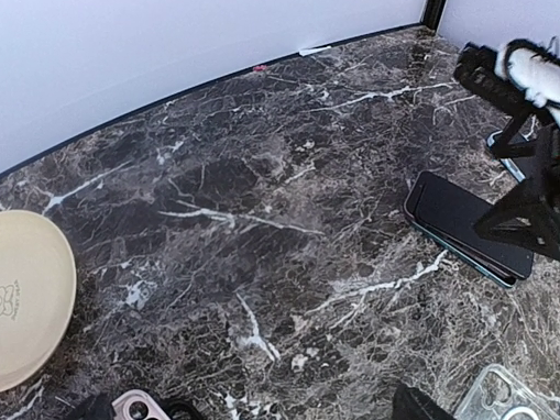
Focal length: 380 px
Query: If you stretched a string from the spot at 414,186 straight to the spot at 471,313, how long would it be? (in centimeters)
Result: Estimated: 14.8 centimeters.
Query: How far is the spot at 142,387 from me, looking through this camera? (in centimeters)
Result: Looks like 27.7 centimeters.
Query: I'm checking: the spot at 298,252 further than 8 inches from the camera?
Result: Yes
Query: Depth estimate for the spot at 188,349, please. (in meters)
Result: 0.302 meters from the camera.
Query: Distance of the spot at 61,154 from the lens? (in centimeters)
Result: Depth: 42.1 centimeters.
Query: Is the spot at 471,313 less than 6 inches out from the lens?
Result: No
